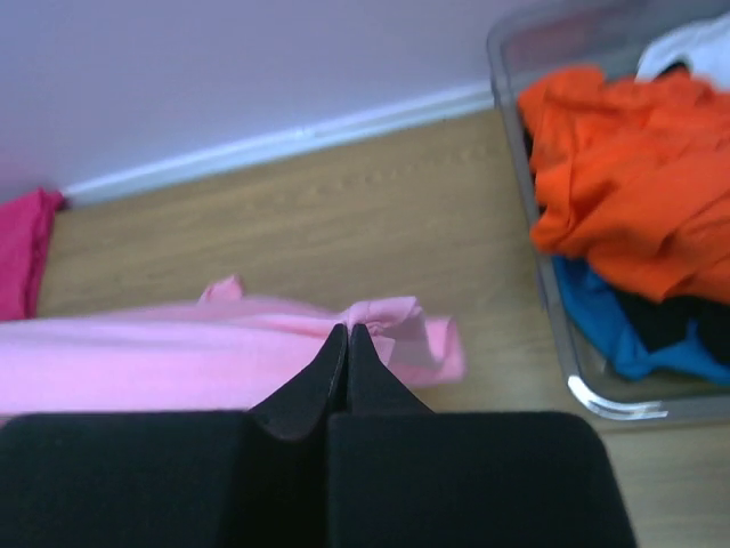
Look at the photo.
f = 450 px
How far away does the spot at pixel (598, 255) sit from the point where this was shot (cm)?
36 cm
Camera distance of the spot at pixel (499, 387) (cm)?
44 cm
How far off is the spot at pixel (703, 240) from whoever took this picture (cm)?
29 cm
